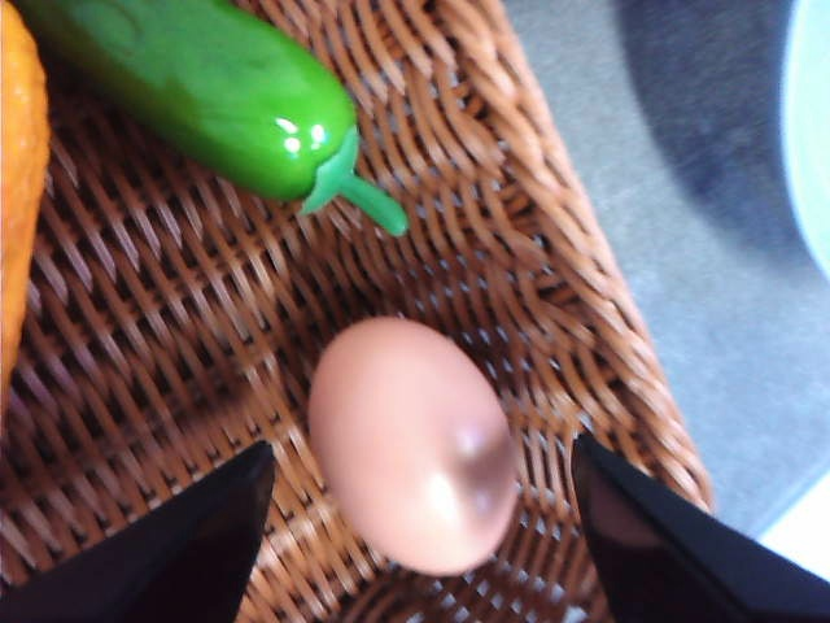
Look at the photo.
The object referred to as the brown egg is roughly 6.0 centimeters long.
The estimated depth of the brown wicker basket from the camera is 14.1 centimeters.
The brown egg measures 4.2 centimeters across.
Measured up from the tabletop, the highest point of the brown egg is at 5.7 centimeters.
